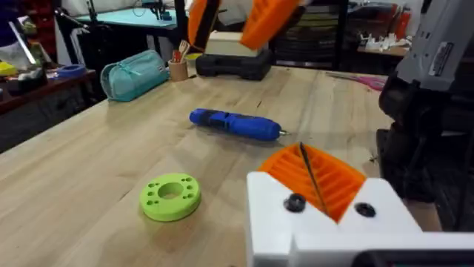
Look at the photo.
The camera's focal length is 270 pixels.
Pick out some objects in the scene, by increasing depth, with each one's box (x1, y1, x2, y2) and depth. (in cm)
- green plastic ring: [140, 174, 201, 222]; 42.5 cm
- blue electric screwdriver: [190, 108, 288, 141]; 53.8 cm
- teal pencil case: [100, 50, 170, 102]; 74.9 cm
- pink scissors: [327, 73, 386, 91]; 80.2 cm
- black plastic case: [196, 50, 272, 81]; 85.2 cm
- wooden cup: [168, 60, 188, 82]; 87.5 cm
- beige box: [205, 31, 261, 57]; 91.8 cm
- blue tape roll: [56, 65, 86, 78]; 151.5 cm

